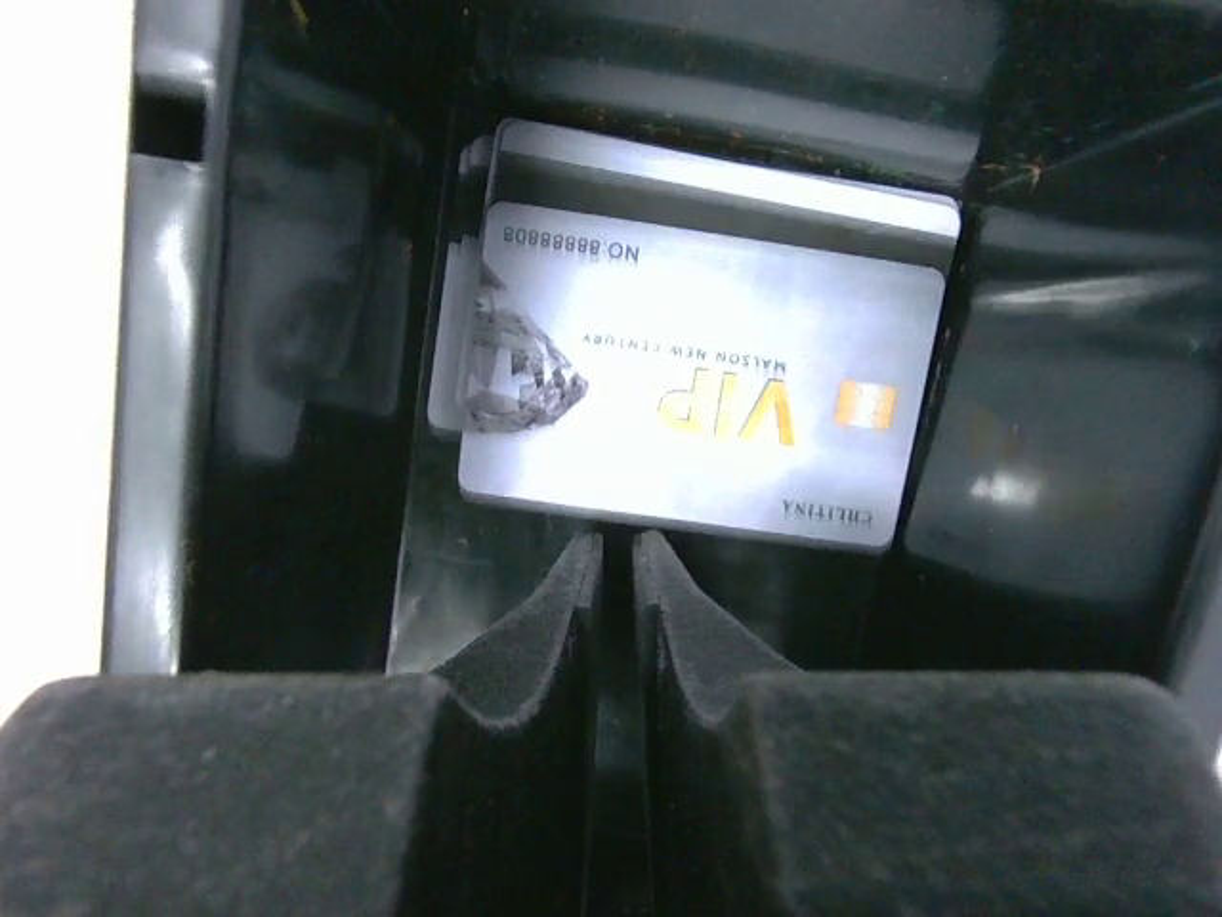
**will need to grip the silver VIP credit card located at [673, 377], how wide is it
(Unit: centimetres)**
Close to 5.7 cm.

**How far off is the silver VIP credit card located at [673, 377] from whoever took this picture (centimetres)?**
Looks like 14.5 cm.

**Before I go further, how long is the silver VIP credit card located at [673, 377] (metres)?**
Looks like 0.088 m.

